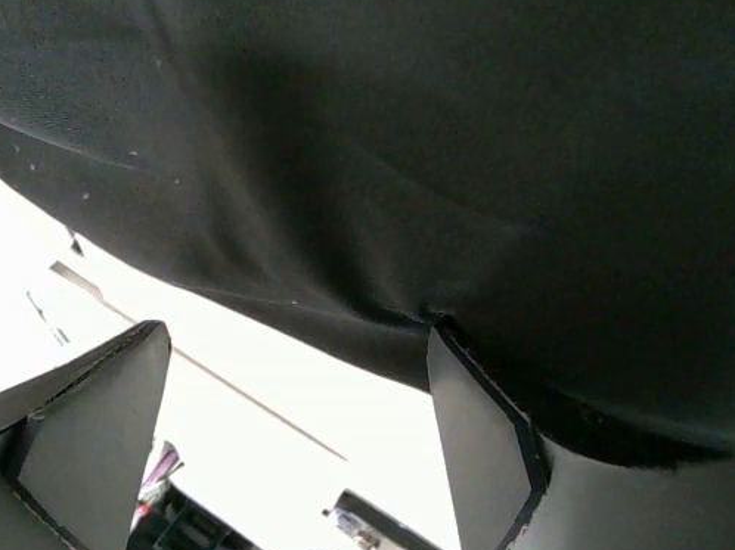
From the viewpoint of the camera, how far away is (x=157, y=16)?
10.8cm

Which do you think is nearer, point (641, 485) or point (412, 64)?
point (641, 485)

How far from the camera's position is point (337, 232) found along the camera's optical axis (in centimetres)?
12.9

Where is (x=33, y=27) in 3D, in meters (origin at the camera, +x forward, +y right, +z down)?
(0.130, -0.079, -0.059)

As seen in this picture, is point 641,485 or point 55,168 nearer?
point 641,485

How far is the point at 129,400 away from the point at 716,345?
0.111m

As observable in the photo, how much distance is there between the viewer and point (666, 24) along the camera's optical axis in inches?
2.80

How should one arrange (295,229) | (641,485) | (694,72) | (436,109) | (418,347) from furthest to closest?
(418,347), (295,229), (436,109), (694,72), (641,485)

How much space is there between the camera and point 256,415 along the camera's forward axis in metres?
0.307

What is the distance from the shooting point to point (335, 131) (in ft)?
0.358

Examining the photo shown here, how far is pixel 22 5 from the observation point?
0.126 metres

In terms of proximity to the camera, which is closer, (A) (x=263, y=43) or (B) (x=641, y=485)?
(B) (x=641, y=485)

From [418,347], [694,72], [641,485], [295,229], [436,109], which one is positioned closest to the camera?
[641,485]

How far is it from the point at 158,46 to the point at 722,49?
9.7 centimetres

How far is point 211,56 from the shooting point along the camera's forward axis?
10.8 cm

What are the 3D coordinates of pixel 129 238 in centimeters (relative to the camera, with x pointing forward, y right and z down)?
(18.1, -7.7, -1.2)

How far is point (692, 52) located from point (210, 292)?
0.493 ft

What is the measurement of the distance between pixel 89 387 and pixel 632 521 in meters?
0.084

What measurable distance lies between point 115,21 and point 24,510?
0.095 meters

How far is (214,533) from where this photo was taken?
6.478 feet

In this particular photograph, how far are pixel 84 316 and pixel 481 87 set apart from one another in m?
0.325

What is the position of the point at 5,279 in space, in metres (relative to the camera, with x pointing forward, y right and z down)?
(0.321, -0.213, 0.003)

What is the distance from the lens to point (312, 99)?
0.346 ft
